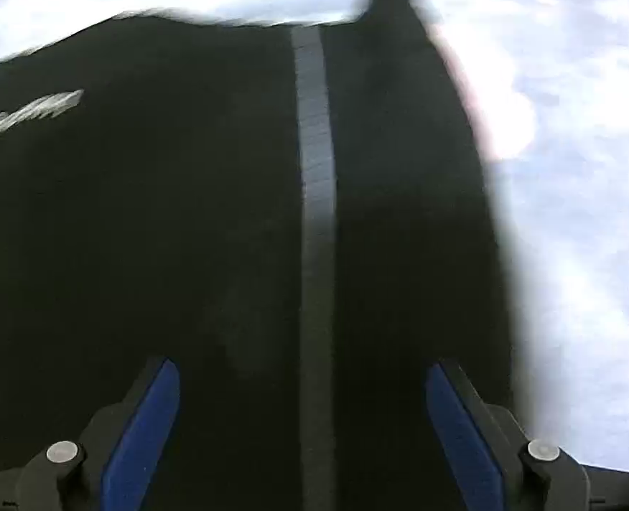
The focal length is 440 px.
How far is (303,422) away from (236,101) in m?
0.14

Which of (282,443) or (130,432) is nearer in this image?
(130,432)

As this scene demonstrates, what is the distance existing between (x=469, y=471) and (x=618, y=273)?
0.500ft

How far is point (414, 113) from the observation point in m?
0.19

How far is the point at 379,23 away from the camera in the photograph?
0.728 feet

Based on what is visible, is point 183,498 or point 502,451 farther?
point 183,498

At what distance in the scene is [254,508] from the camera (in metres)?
0.14

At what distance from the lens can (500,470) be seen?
0.07 metres

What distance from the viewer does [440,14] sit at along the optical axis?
0.25m

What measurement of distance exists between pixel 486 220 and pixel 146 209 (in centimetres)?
14.5

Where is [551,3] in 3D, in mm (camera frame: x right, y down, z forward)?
(167, -175, 239)

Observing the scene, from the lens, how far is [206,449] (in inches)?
5.93

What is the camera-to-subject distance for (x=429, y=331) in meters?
0.16

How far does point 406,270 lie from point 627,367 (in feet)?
0.38

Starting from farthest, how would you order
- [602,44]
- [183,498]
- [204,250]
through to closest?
[602,44]
[204,250]
[183,498]

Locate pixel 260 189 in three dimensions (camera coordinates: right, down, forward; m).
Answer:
(-0.023, -0.027, 0.183)

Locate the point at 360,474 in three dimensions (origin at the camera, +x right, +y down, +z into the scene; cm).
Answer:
(1.7, 7.9, 14.5)

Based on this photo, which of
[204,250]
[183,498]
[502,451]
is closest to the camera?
[502,451]

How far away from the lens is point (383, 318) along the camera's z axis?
0.538 feet

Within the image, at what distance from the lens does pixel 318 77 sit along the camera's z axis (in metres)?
0.20

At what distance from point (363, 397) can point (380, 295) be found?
0.128 feet

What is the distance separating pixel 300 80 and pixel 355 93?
0.03 metres
